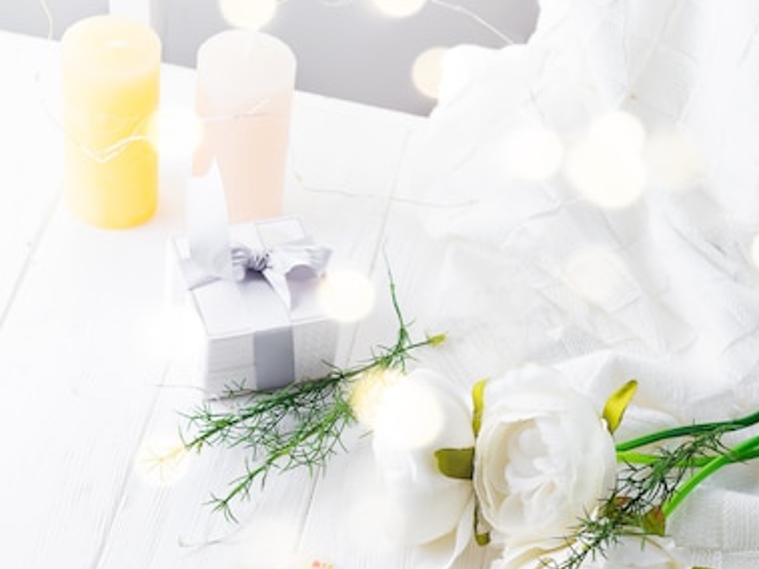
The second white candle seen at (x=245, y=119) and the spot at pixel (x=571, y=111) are 0.21m apart.
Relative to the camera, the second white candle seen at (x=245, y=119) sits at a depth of 1.45m.
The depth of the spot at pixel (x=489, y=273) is 1.47m.
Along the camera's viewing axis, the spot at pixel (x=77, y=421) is 1.37m out.
